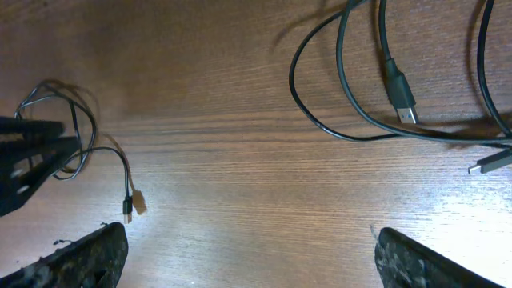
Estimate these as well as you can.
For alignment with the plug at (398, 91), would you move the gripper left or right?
Right.
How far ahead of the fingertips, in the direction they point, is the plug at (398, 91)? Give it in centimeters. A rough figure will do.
11 centimeters.
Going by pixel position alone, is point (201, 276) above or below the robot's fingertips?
Below.
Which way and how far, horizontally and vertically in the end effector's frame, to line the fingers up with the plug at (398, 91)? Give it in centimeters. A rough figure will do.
Right: 10 centimeters / up: 3 centimeters.
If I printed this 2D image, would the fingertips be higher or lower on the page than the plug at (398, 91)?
Lower.
